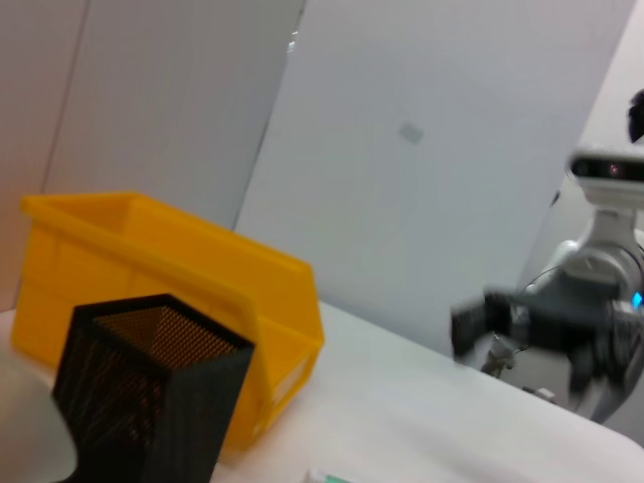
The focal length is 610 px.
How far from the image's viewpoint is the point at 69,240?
42.8 centimetres

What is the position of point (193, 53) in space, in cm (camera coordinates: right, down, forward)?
(-12.5, -19.5, 63.3)

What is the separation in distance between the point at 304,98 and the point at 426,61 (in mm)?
170

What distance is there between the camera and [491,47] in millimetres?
786

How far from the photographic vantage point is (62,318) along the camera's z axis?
44.3 centimetres

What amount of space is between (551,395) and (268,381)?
2.337 metres

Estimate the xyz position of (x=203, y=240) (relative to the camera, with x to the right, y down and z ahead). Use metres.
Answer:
(-0.098, -0.003, 0.537)

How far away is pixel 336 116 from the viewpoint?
2.763 ft

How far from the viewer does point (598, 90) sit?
771mm

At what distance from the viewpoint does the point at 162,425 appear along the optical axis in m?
0.298

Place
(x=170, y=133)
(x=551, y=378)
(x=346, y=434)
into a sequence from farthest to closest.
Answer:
1. (x=551, y=378)
2. (x=170, y=133)
3. (x=346, y=434)

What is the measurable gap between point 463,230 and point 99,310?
23.15 inches

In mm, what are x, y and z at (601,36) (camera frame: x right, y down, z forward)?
(350, -254, 758)

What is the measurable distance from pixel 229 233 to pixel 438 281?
395 millimetres

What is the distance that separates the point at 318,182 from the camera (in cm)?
86.1

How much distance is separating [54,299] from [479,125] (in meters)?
0.572

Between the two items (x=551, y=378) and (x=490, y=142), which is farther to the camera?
(x=551, y=378)

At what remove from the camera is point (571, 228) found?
246.5 cm

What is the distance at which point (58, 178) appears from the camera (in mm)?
518

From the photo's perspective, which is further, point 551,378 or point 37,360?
point 551,378

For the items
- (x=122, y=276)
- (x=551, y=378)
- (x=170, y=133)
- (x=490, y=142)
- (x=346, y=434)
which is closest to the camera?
(x=122, y=276)

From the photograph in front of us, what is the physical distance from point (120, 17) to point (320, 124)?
375 millimetres

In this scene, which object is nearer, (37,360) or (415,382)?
(37,360)
